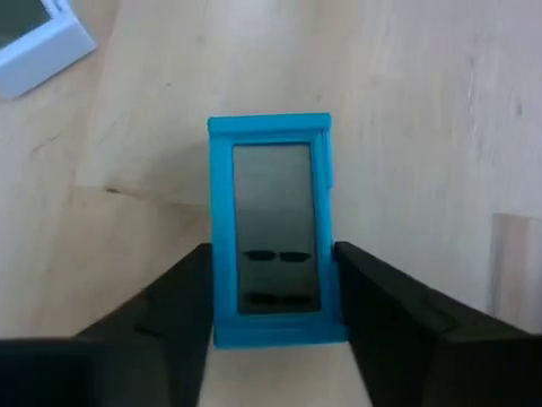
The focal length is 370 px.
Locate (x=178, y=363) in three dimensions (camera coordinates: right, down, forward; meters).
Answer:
(-0.017, 0.029, 0.066)

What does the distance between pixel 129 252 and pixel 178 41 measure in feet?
0.238

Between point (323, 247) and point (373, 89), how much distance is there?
0.058m

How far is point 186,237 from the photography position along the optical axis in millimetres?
116

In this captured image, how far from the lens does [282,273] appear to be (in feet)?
0.327

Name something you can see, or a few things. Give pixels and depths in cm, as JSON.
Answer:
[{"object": "table", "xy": [430, 136], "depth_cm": 12.1}, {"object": "teal box", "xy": [274, 242], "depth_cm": 10.1}]

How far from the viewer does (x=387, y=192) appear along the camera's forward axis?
4.67 inches

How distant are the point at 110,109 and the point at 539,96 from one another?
14.1 cm

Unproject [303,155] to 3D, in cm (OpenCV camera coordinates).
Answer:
(0.9, -1.3, 10.2)

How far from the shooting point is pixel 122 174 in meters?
0.117

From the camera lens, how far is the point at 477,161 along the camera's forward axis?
120 millimetres

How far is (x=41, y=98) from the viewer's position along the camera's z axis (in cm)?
11.8

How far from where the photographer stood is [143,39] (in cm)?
12.2

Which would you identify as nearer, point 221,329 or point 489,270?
point 221,329

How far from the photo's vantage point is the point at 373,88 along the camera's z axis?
0.122 m

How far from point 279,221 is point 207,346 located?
37 mm

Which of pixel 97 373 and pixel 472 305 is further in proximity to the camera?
pixel 472 305

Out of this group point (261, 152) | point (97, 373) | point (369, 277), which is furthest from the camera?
point (261, 152)
